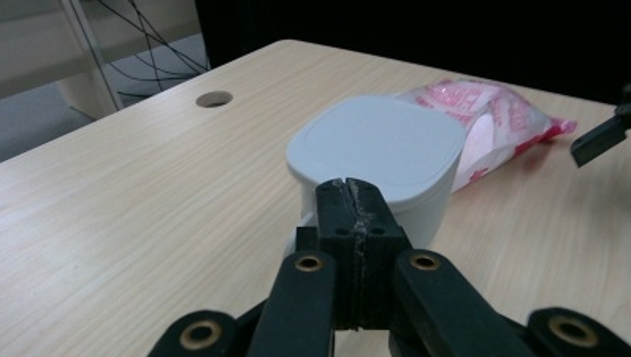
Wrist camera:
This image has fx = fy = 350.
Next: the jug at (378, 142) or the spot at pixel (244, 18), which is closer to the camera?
The jug at (378, 142)
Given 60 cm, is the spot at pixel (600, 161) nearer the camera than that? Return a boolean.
True
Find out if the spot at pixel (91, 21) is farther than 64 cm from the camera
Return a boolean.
True
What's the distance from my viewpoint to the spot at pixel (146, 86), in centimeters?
192.7 cm
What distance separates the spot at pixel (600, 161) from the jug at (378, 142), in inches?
11.9 in
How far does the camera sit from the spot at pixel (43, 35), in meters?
1.330 m
